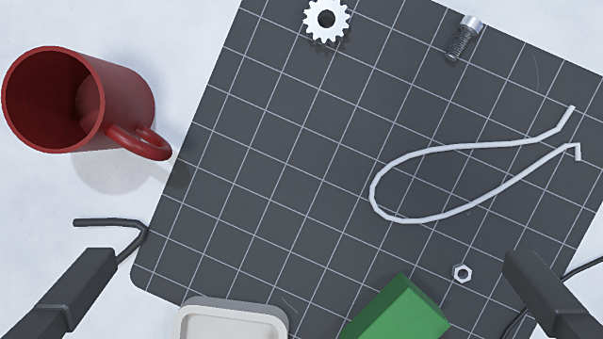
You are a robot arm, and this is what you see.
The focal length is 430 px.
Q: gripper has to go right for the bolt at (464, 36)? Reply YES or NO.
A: YES.
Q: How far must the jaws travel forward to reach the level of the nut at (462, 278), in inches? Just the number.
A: 7.4
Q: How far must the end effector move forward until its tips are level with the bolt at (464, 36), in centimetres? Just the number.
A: 23.2
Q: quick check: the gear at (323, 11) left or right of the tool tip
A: right
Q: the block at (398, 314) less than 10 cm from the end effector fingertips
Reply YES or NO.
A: NO.
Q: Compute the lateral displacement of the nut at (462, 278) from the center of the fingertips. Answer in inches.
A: right: 4.8
